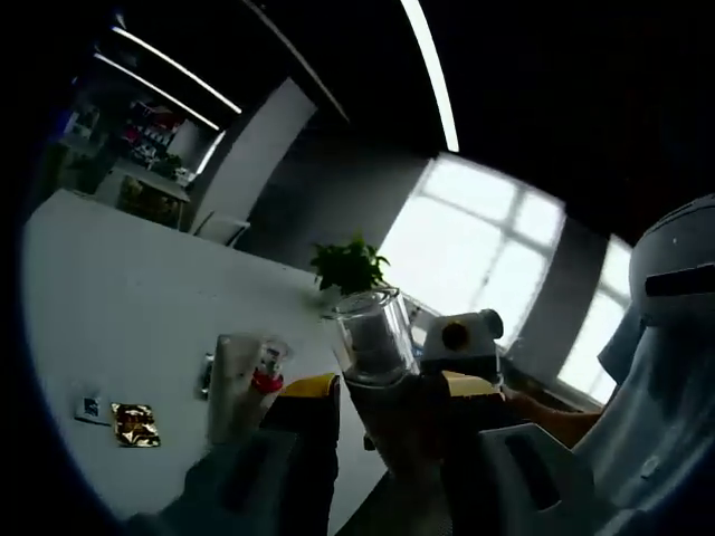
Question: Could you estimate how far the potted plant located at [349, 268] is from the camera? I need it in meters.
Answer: 1.04

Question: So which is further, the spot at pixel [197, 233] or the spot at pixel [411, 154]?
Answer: spot at pixel [411, 154]

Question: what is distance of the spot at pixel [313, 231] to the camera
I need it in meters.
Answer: 2.75

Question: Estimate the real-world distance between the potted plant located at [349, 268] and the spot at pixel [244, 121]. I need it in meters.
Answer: 2.30

